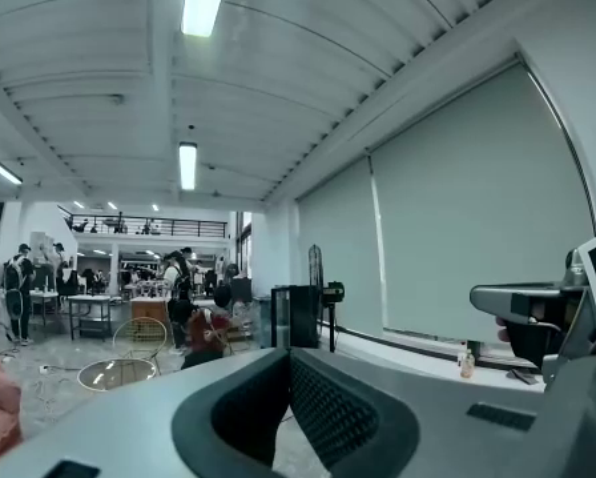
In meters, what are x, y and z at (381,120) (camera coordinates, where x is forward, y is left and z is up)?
(1.971, -0.912, 1.297)

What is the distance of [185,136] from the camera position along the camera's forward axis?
234.9cm

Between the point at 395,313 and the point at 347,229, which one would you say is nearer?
the point at 395,313

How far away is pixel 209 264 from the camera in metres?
5.466

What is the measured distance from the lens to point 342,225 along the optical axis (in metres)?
2.817

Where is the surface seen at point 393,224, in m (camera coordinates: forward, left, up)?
(2.078, -1.024, 0.162)

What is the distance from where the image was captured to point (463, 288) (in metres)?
1.385

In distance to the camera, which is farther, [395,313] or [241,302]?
[241,302]

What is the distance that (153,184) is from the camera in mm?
3392

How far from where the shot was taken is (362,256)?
246.0 cm

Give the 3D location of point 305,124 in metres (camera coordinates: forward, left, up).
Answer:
(2.426, -0.102, 1.476)

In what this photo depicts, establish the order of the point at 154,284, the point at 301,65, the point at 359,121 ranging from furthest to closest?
the point at 154,284 → the point at 359,121 → the point at 301,65

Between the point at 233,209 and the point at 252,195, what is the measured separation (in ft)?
1.789

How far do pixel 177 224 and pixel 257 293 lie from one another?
2.837m

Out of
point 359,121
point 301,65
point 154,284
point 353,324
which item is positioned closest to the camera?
point 301,65

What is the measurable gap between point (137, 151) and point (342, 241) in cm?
329.5

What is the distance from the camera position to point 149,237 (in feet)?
14.713

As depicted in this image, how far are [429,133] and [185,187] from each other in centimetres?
331.7

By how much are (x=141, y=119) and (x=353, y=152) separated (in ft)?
8.819

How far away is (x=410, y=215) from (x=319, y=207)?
5.416 ft

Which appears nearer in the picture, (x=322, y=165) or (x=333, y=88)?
(x=333, y=88)

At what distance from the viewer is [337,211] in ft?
9.676

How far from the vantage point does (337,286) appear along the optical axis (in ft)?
5.594
